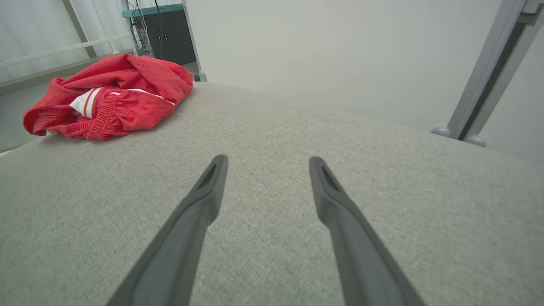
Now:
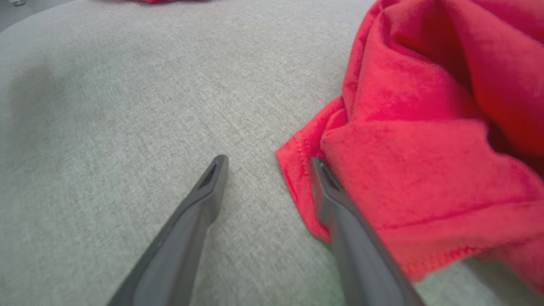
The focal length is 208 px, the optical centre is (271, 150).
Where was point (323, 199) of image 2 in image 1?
on the gripper
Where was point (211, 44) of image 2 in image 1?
[155, 181]
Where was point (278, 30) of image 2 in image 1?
[213, 150]
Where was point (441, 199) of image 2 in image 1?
out of view
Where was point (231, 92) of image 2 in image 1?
hidden
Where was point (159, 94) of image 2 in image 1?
[105, 249]
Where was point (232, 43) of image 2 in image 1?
[173, 176]
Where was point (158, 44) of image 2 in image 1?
[108, 191]
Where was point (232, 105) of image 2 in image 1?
hidden
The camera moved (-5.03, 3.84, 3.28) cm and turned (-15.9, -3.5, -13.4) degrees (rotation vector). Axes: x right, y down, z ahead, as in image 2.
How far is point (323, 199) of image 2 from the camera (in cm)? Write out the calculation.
Match in image 1: it moves with the camera, so can't triangulate
Depth ≈ 8.2 cm
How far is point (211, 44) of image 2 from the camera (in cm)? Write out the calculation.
Match in image 1: (155, 181)
Lens distortion: small
With the camera's turn undone = (155, 181) rotated by (15.9, 3.5, 13.4) degrees = (172, 97)
Parallax in y = 97 - 44 = 53 px
Pixels from centre = 97 - 150 = -53 px
Depth = (focal length · move down - pixels from centre · move ahead) / parallax = (208 · 3.84 - (-53) · 3.28) / 53 = (798.72 - (-173.84)) / 53 = 972.56 / 53 = 18.4 cm
